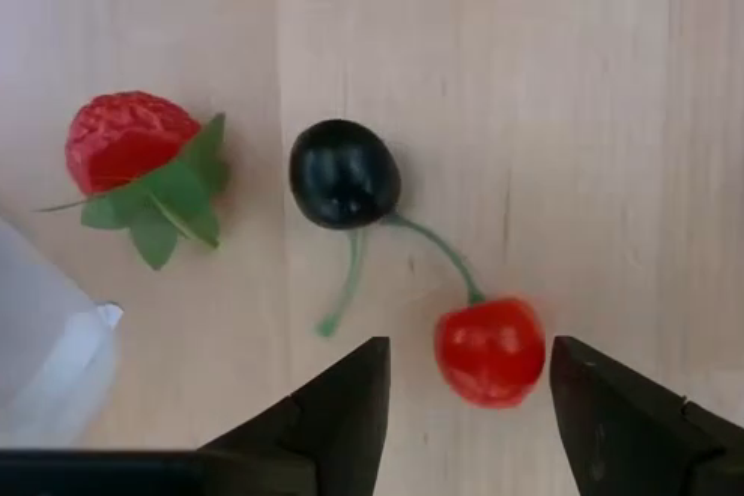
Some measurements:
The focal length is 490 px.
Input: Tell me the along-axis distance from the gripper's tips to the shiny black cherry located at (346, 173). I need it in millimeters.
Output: roughly 7 mm
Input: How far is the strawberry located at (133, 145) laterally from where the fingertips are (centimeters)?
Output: 7 cm left
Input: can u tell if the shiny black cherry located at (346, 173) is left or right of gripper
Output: left
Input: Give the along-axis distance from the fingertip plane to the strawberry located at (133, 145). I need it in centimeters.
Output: roughly 1 cm
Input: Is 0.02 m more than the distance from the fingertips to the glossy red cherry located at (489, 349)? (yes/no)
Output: yes
